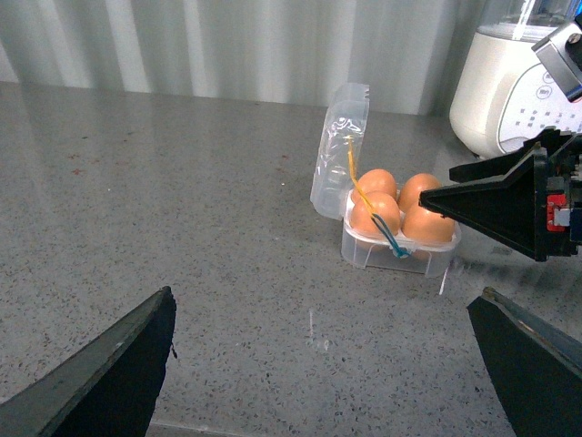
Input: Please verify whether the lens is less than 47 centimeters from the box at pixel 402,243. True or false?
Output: True
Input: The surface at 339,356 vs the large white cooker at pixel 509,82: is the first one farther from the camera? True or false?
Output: False
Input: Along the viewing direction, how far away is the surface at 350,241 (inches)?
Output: 12.2 inches
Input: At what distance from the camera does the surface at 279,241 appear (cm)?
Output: 34.6 centimeters
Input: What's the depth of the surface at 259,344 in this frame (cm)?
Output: 24.6 centimeters
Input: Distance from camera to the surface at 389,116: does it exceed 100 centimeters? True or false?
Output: False
